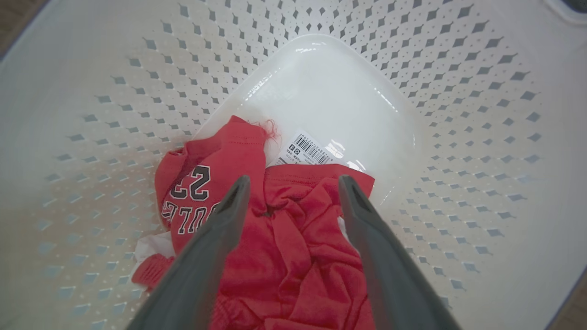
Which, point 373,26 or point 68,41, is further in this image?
point 373,26

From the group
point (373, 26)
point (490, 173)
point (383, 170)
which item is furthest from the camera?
point (383, 170)

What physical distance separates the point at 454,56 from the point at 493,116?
0.05m

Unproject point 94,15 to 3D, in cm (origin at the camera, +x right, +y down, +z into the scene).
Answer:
(-9.3, -7.3, 9.4)

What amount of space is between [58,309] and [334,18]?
0.900 ft

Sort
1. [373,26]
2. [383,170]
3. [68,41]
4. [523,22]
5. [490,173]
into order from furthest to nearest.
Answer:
1. [383,170]
2. [373,26]
3. [490,173]
4. [523,22]
5. [68,41]

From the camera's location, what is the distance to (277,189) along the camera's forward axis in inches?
7.76

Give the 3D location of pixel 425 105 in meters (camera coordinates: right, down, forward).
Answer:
(0.115, -0.061, 0.194)

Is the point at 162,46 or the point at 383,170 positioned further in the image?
the point at 383,170

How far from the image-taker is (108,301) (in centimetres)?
13.1

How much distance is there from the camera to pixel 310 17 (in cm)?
19.6

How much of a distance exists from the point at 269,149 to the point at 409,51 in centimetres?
14.8

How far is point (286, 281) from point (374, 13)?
219 millimetres

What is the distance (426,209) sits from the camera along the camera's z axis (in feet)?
0.58

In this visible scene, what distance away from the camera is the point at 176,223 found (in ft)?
0.61

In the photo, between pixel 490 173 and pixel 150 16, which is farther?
pixel 490 173

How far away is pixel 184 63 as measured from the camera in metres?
0.16

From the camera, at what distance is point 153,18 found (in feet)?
0.39

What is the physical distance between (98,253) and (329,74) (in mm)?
251

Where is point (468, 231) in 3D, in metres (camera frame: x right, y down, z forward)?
(0.111, 0.037, 0.140)

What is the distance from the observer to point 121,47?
0.11m

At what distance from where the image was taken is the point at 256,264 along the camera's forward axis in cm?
17.4

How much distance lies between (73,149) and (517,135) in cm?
27.2
